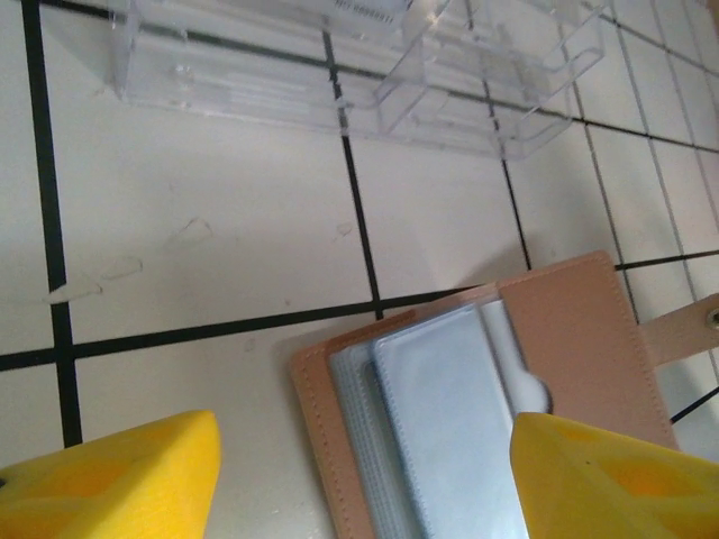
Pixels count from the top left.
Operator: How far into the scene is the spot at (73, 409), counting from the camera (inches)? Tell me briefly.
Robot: The spot at (73, 409) lies at roughly 4.3 in from the camera.
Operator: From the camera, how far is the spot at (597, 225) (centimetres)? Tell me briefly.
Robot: In this image, the depth of the spot at (597, 225) is roughly 27.5 cm.
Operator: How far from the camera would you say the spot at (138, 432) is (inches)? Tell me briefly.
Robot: The spot at (138, 432) sits 3.1 in from the camera.
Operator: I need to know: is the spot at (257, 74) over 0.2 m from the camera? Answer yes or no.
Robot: no
